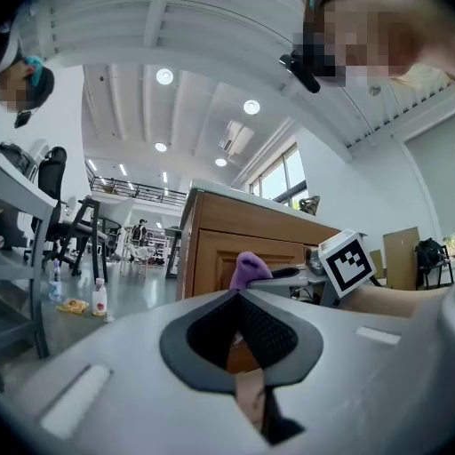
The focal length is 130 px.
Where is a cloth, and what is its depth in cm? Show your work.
Pixel: (249, 266)
Edge pixels: (239, 254), (251, 282)
Apparent size = √((251 - 239)² + (282 - 254)²) = 30 px
Real size ≈ 5.2 cm
Depth = focal length · real size / apparent size = 130 · 5.2 / 30 = 22.5 cm
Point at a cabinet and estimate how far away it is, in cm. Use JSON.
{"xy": [221, 237], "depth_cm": 24.5}
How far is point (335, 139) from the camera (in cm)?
186.8
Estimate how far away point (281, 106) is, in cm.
148.2
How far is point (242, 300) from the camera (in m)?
0.095
